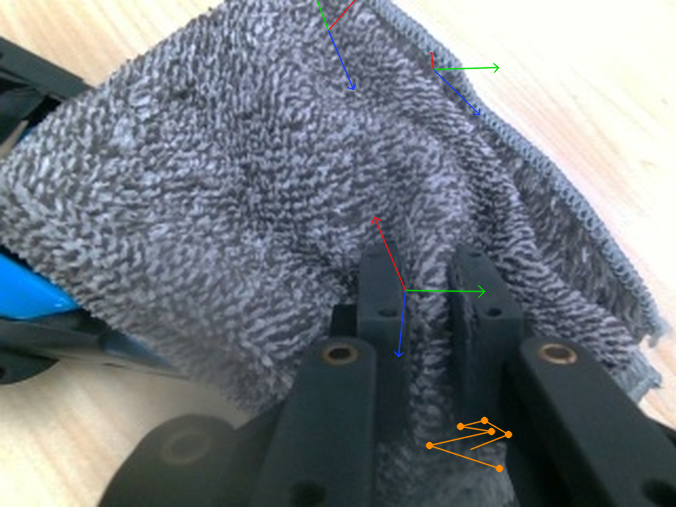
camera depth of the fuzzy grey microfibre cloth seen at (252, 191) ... 0.100 meters
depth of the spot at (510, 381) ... 0.069 meters
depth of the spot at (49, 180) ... 0.089 meters
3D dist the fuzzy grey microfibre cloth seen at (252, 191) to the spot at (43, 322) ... 0.065 meters
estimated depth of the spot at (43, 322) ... 0.119 meters
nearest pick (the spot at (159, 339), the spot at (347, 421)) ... the spot at (347, 421)
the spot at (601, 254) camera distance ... 0.108 meters
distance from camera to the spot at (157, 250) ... 0.090 meters
